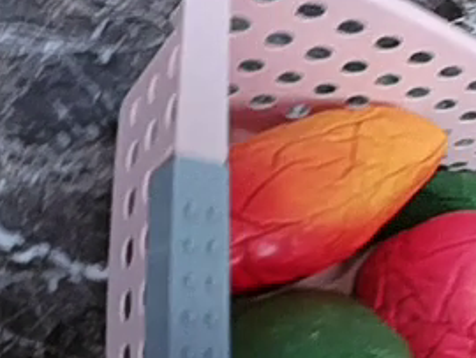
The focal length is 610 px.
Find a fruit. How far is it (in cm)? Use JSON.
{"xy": [318, 182], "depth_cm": 16.9}
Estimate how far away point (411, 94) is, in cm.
19.8
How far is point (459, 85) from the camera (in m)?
0.20
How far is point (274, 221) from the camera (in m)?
0.16
